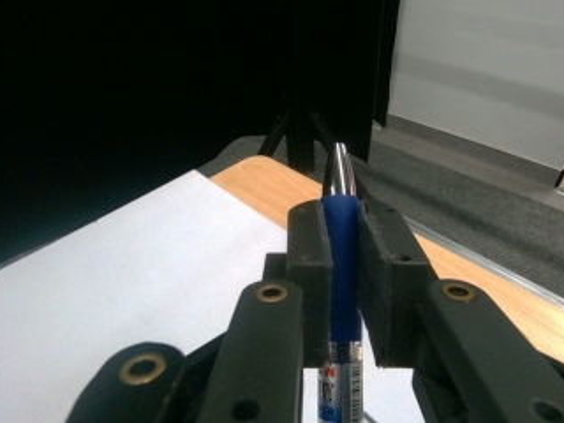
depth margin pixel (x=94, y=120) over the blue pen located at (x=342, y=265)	30.3 inches
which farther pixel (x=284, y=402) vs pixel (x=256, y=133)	pixel (x=256, y=133)
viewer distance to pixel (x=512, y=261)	44.9 inches
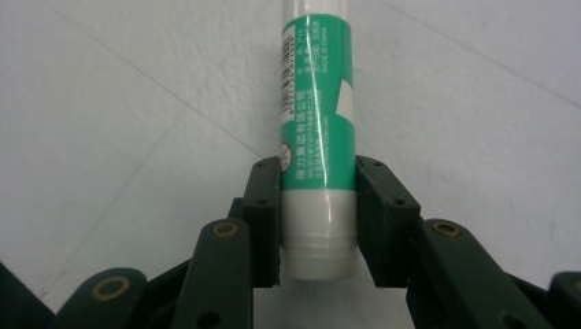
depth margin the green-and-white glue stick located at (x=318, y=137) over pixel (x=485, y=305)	1.5 inches
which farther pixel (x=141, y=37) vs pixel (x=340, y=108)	pixel (x=141, y=37)
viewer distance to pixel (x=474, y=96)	5.1 inches
